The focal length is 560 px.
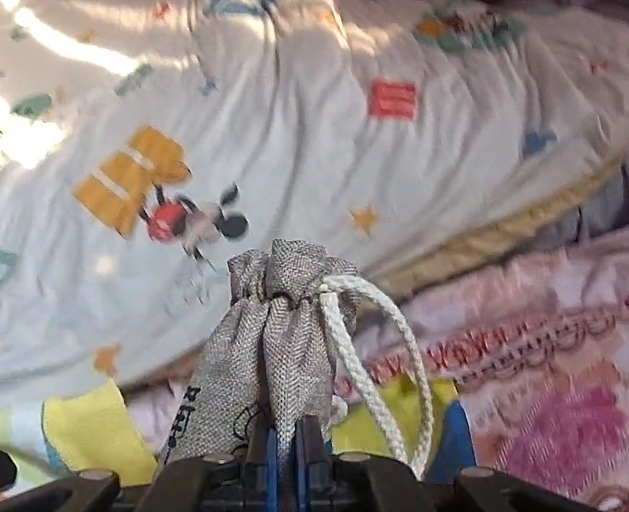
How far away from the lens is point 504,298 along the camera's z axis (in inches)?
17.12

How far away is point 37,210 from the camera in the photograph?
21.13 inches

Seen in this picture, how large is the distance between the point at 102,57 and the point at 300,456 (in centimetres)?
85.0

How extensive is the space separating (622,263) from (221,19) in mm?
587

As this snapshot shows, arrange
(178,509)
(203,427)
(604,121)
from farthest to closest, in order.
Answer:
(604,121), (203,427), (178,509)

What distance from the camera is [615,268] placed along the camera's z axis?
0.416 meters

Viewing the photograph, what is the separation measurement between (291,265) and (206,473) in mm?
65

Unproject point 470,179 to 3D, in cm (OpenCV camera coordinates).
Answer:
(12.7, -6.4, 44.6)

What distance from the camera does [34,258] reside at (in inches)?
19.64

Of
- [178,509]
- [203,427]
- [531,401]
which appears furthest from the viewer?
[531,401]

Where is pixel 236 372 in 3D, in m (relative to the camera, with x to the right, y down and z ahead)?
(-0.019, 0.028, 0.133)

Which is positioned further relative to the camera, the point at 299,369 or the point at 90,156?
the point at 90,156

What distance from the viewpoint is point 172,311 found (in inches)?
17.78

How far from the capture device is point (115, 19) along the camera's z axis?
848mm

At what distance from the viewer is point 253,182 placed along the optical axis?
481mm

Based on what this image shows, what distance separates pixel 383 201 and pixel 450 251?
2.61 inches

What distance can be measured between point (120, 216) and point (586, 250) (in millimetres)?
410

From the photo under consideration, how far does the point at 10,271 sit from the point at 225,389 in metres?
0.461

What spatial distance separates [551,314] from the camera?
0.407 metres

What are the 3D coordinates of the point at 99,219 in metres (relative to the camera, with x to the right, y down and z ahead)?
(-0.200, -0.038, 0.501)

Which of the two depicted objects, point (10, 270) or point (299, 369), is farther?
point (10, 270)

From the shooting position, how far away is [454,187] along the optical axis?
0.446 m
